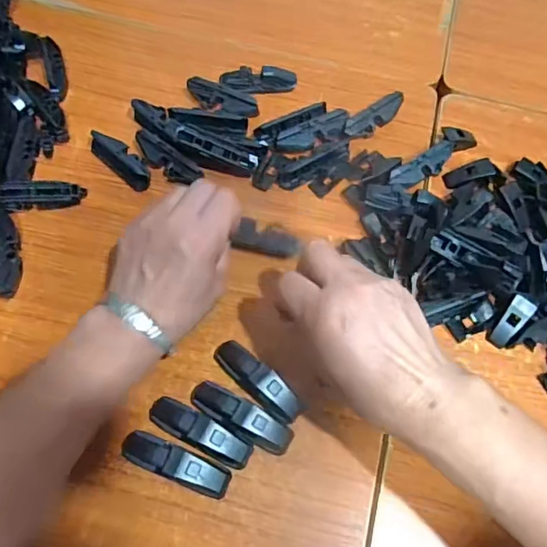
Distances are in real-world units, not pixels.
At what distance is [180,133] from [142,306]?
0.183m

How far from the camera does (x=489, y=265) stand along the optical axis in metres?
0.391

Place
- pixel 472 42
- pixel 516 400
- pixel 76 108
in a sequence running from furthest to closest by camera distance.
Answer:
pixel 472 42 > pixel 76 108 > pixel 516 400

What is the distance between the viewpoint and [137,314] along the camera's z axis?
0.339 meters

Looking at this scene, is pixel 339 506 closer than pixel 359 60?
Yes

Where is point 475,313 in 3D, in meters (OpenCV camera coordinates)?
(0.158, 0.031, 0.401)

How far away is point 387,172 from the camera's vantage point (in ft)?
1.458

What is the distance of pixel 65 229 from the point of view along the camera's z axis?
0.436 meters

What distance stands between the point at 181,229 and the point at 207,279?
0.040 metres

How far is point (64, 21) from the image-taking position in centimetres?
54.5

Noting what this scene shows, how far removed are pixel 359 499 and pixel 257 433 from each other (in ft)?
0.269

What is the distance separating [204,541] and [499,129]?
440mm

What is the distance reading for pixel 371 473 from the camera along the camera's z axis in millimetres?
351

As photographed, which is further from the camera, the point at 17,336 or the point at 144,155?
the point at 144,155

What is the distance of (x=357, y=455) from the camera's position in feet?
1.167

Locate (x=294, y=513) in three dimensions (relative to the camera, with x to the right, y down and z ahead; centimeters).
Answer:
(1.4, 15.9, 33.9)

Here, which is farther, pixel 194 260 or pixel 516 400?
pixel 516 400

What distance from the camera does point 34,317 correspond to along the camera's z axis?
1.289ft

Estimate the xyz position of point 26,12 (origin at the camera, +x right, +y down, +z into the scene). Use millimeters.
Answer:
(-263, -278, 545)

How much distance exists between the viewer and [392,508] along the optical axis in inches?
13.56

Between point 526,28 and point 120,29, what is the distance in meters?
0.439

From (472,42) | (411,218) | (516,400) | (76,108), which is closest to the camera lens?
(516,400)

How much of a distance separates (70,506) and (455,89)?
50.1cm
